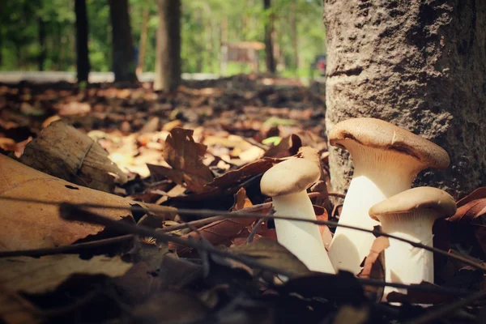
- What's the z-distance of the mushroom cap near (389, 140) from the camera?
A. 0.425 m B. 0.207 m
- A
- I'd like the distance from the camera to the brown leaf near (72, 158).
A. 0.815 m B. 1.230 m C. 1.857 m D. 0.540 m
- D
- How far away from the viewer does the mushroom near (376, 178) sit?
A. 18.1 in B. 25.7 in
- A
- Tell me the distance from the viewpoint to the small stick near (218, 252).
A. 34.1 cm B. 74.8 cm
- A
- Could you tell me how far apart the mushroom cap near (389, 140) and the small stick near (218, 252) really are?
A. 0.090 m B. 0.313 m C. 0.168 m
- C
